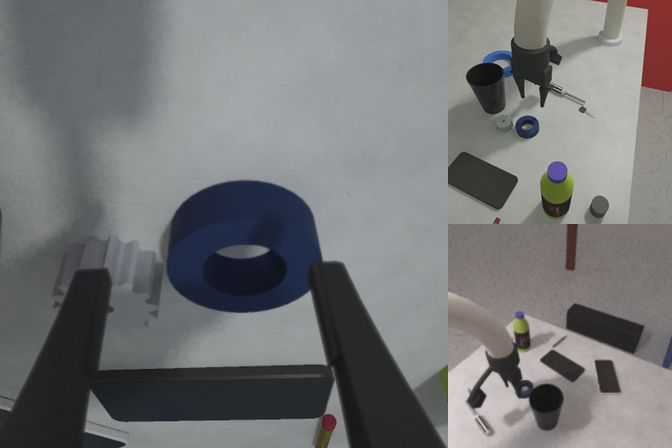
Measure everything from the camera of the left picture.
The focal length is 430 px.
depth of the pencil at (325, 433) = 33.1 centimetres
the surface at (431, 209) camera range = 16.6 centimetres
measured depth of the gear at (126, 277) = 16.5 centimetres
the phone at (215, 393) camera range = 27.6 centimetres
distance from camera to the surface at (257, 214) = 14.3 centimetres
